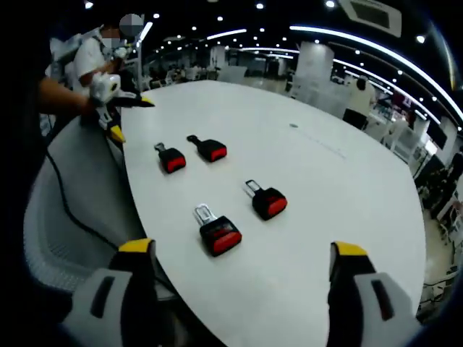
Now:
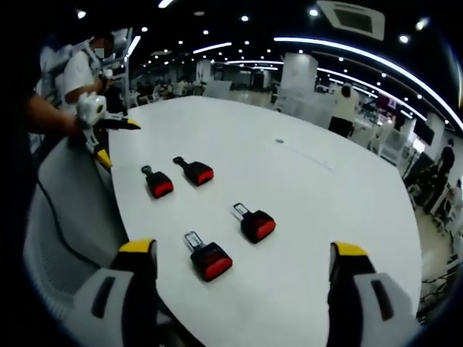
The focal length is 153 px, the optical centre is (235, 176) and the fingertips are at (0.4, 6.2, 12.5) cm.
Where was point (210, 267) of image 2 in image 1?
[219, 241]
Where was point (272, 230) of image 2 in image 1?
[283, 208]
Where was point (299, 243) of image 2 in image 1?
[311, 224]
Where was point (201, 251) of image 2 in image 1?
[210, 225]
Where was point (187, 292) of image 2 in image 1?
[193, 267]
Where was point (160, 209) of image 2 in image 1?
[172, 183]
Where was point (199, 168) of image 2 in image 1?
[212, 146]
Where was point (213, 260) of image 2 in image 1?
[222, 234]
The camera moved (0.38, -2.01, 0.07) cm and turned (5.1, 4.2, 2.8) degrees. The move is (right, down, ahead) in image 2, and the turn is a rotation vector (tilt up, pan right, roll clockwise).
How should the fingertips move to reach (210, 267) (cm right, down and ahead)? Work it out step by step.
Same point in image 1: (219, 241)
Lens distortion: too large to triangulate
Depth ≈ 18.0 cm
Right of the camera ≈ -3.4 cm
Down from the camera ≈ 12.5 cm
Offset = (right, down, depth) − fingertips = (-3.4, 12.5, 18.0) − (0.4, 6.2, 12.5) = (-3.8, 6.3, 5.5) cm
Would the fingertips close on that exact spot? no
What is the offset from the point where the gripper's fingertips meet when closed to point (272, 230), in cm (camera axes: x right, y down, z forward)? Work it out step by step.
Same point in image 1: (283, 208)
Lens distortion: too large to triangulate
Depth ≈ 25.7 cm
Right of the camera ≈ 6.6 cm
Down from the camera ≈ 9.7 cm
Offset = (right, down, depth) − fingertips = (6.6, 9.7, 25.7) − (0.4, 6.2, 12.5) = (6.2, 3.5, 13.2) cm
Would the fingertips close on that exact spot? no
